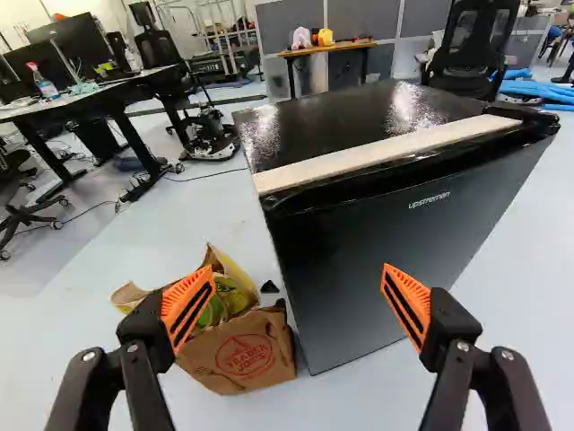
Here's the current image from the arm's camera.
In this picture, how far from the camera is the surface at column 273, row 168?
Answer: Around 0.30 m.
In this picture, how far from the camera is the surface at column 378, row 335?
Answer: Around 0.68 m.
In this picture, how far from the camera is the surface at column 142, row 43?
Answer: Around 1.82 m.
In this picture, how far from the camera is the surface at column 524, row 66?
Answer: Around 2.52 m.
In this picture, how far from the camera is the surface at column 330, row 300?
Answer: Around 0.42 m.
